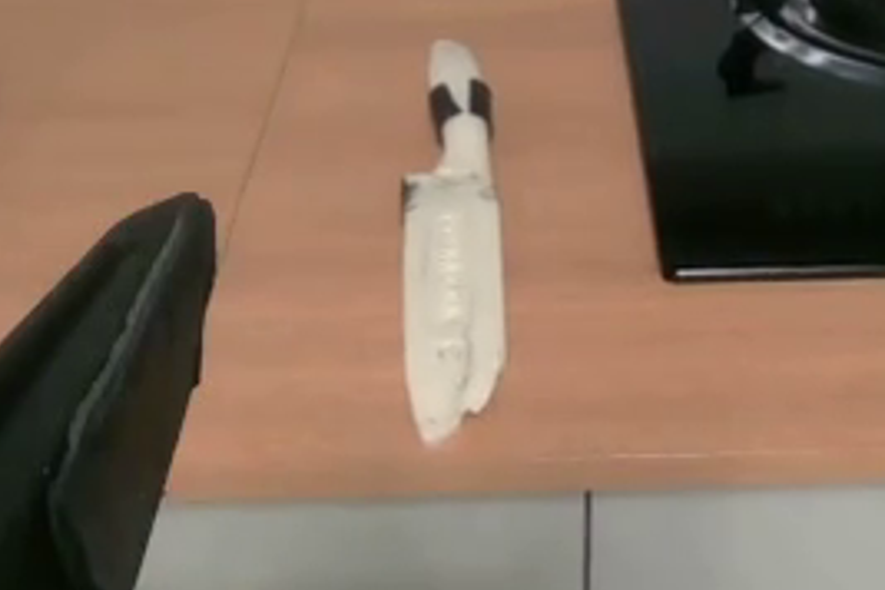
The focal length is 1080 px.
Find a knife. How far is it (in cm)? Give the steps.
Position in the image: (452, 276)
Endpoints: (402, 241), (502, 241)
Span in pixels = 502 - 402 = 100 px
True span ≈ 4.3 cm
Depth = focal length * true span / span in pixels = 1080 * 4.3 / 100 = 46.4 cm
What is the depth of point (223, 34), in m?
0.622
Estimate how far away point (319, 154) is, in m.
0.532
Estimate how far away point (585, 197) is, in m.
0.507
